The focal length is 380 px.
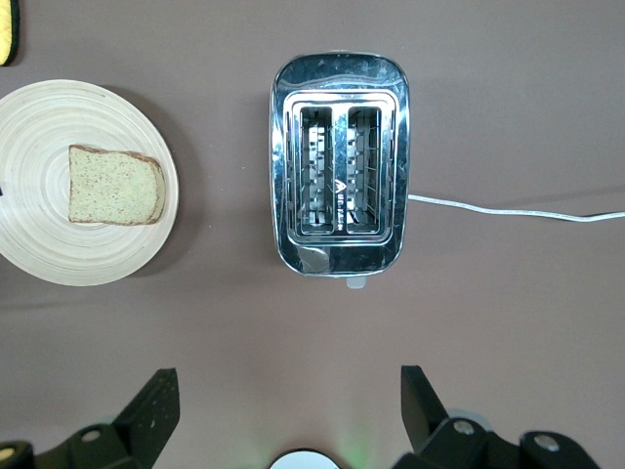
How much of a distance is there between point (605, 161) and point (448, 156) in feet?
0.829

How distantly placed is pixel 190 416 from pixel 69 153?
1.623 feet

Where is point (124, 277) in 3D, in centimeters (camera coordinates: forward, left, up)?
(63.6, 32.2, -7.1)

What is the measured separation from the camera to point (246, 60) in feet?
1.839

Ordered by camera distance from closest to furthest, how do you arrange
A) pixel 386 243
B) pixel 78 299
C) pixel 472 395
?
pixel 386 243 → pixel 78 299 → pixel 472 395

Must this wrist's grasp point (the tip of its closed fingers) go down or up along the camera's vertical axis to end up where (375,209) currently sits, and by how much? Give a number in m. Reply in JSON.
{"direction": "up", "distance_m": 0.091}

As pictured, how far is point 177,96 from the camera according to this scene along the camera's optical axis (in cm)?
57.2

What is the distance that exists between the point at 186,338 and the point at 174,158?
30.8 centimetres

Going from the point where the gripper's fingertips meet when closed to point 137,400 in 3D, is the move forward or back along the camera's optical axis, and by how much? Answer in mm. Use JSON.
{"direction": "back", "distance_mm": 39}

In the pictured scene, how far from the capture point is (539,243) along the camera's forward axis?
0.624 meters

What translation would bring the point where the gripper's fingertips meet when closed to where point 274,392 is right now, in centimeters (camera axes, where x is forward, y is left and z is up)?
(51.8, 6.1, -22.3)

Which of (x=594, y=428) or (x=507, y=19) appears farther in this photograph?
(x=594, y=428)

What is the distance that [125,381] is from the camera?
675 millimetres

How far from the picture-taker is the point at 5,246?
23.14 inches

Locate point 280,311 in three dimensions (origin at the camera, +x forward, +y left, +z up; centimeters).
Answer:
(64.9, 5.8, -12.9)

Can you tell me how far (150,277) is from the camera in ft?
2.088

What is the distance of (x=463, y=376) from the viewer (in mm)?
677

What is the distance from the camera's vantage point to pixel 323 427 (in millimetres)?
698

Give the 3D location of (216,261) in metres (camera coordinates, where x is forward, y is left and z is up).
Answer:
(0.630, 0.164, -0.042)

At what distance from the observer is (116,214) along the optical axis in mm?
576

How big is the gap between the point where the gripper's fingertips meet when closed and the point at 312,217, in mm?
307

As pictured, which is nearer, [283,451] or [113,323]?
[113,323]

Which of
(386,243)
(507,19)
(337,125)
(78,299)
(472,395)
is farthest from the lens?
(472,395)

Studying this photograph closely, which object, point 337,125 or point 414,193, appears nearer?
point 337,125

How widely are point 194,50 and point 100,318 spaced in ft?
1.544

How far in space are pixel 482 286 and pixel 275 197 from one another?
0.413 meters

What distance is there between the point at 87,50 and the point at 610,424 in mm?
1101
